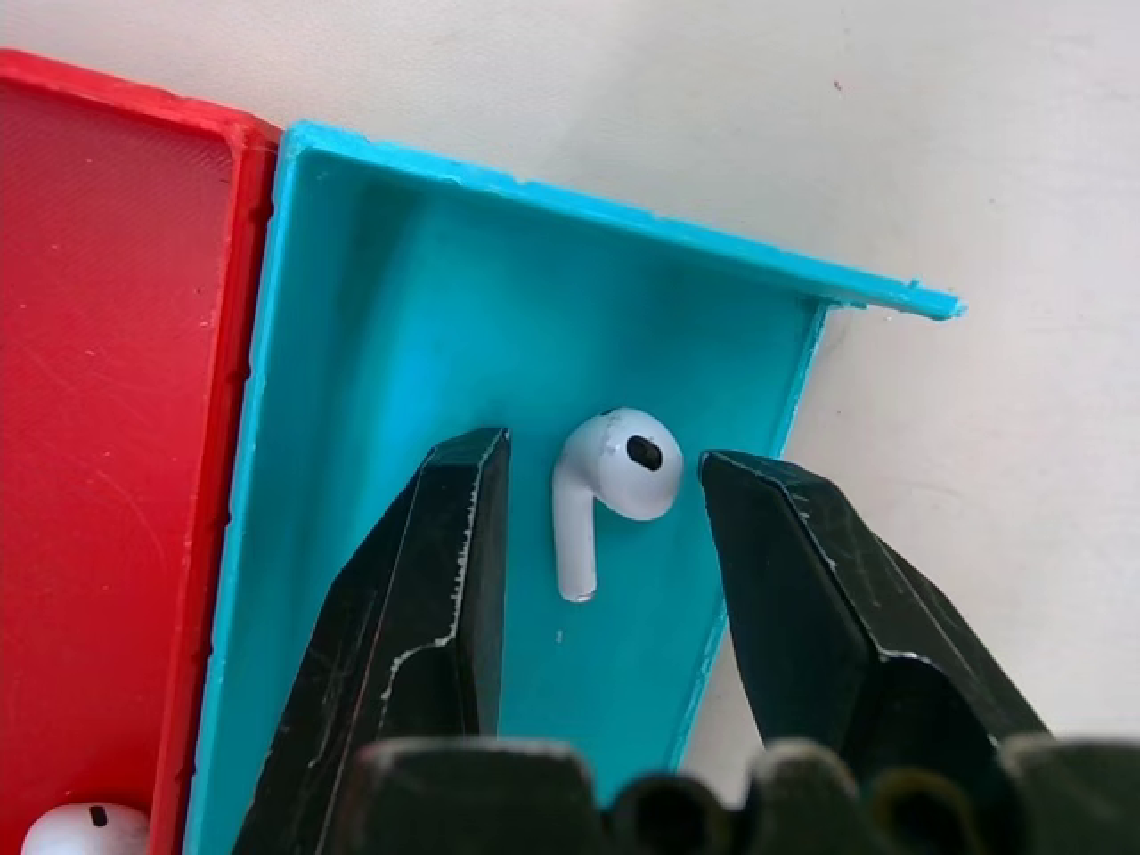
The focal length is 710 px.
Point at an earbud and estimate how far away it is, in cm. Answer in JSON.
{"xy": [602, 487], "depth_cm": 10.1}
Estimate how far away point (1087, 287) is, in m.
0.114
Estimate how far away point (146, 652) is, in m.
0.111
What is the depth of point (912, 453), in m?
0.116
